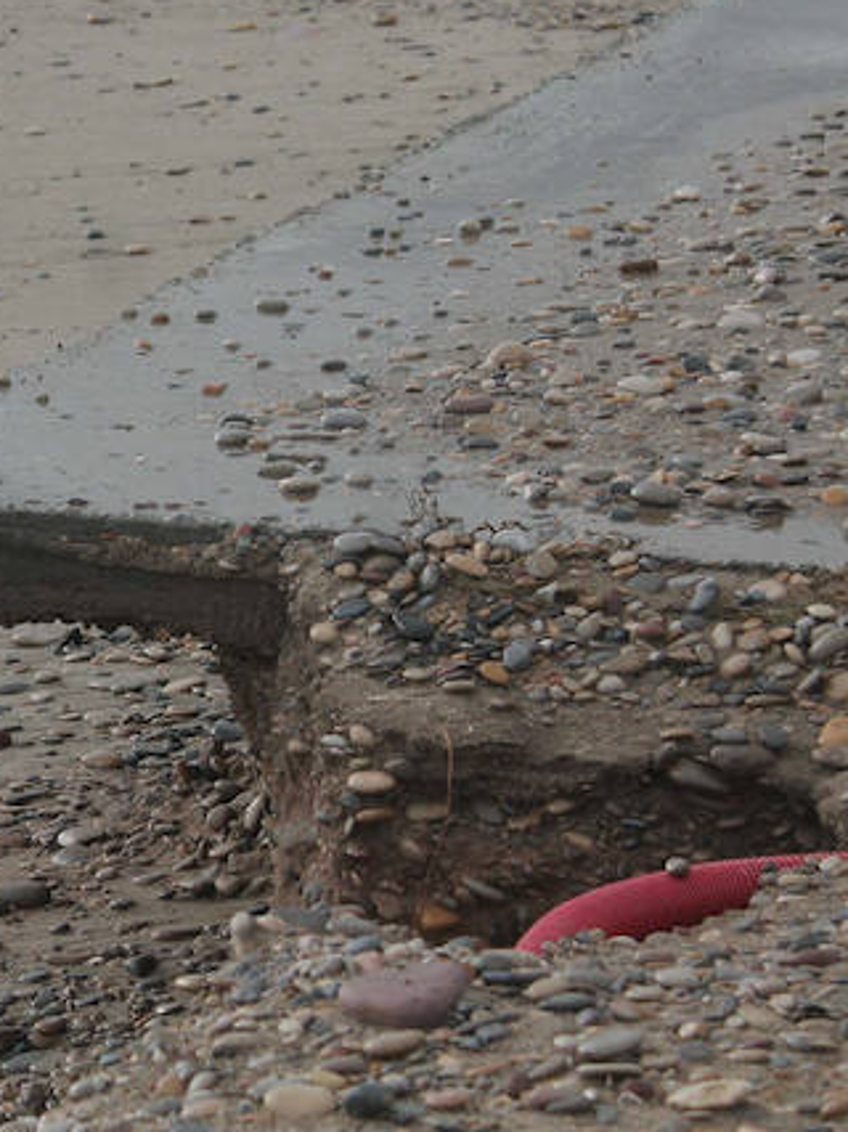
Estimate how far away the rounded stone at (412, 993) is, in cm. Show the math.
Endpoints: (337, 998), (469, 985)
Physical size ~ 11.4 cm
Size in the image = sqrt((469 - 337)**2 + (998 - 985)**2) = 133 px
Focal length ~ 5550 px
Distance = focal length * physical size / size in the image = 5550 * 11.4 / 133 = 475.7 cm
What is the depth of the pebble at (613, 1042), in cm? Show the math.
Endpoints: (574, 1046), (644, 1043)
Physical size ~ 5.7 cm
Size in the image = sqrt((644 - 574)**2 + (1046 - 1043)**2) = 70 px
Distance = focal length * physical size / size in the image = 5550 * 5.7 / 70 = 451.9 cm
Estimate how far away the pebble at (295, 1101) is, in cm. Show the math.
Endpoints: (261, 1101), (337, 1101)
Physical size ~ 6.2 cm
Size in the image = 337 - 261 = 76 px
Distance = focal length * physical size / size in the image = 5550 * 6.2 / 76 = 452.8 cm
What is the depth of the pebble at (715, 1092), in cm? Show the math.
Endpoints: (666, 1097), (752, 1091)
Physical size ~ 6.7 cm
Size in the image = sqrt((752 - 666)**2 + (1097 - 1091)**2) = 86 px
Distance = focal length * physical size / size in the image = 5550 * 6.7 / 86 = 432.4 cm
